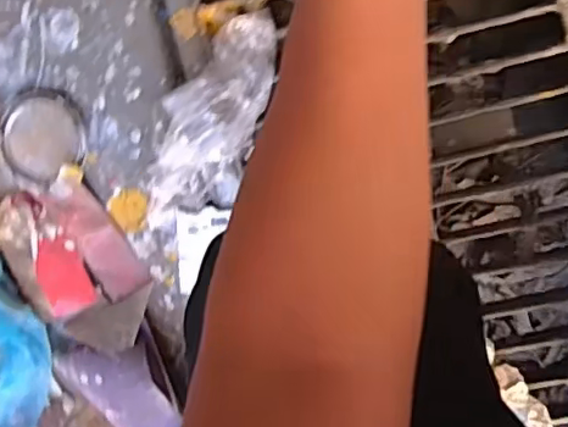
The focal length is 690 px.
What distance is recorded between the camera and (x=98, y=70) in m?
0.716

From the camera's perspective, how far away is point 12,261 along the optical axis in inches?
29.94

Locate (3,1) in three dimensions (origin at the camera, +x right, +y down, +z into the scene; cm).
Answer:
(-29.8, -22.5, 71.3)

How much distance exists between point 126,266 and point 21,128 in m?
0.186

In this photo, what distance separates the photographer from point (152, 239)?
29.45 inches

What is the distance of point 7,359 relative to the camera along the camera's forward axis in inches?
30.19

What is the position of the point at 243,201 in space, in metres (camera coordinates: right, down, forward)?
(-0.020, -0.007, 0.330)

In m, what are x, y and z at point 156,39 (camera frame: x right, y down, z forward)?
(-0.133, -0.182, 0.702)

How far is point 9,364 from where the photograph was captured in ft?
2.530

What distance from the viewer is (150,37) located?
27.62 inches

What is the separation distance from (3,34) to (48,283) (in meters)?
0.273

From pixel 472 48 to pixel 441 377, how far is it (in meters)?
0.687

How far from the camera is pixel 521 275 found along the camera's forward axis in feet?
3.521

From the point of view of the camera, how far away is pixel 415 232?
1.050 feet

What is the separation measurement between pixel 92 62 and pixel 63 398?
14.72 inches

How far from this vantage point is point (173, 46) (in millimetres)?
700
